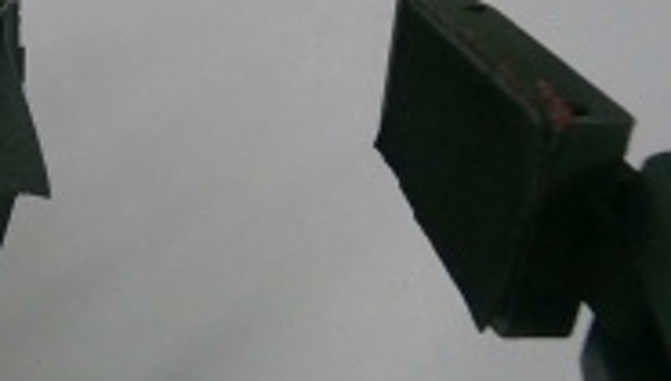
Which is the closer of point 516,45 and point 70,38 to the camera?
point 516,45

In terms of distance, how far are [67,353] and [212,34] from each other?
9.1 cm

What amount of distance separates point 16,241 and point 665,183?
130mm

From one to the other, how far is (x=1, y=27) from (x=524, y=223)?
0.222ft

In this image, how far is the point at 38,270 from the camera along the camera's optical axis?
0.165 m

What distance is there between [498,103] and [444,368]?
0.384 feet

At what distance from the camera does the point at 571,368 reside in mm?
210

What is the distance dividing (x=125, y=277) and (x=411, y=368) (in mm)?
69

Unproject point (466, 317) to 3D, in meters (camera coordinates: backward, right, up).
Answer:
(-0.204, 0.030, -0.030)

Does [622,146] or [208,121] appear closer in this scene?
[622,146]

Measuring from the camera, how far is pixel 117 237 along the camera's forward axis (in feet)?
0.575

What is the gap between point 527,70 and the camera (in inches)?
3.65

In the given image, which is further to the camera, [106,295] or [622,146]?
[106,295]

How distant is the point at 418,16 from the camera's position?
10.6cm

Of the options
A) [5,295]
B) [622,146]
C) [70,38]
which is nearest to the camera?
[622,146]

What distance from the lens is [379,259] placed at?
200 millimetres

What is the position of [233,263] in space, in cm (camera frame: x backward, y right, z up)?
(-18.5, -2.4, -1.7)

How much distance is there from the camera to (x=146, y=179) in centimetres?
18.3

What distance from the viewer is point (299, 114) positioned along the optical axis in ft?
0.681

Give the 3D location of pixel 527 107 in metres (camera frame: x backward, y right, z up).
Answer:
(-0.086, 0.019, 0.009)

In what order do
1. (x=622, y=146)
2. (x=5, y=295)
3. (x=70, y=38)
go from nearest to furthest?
(x=622, y=146) → (x=5, y=295) → (x=70, y=38)

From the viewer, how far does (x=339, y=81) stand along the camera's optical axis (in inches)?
8.53
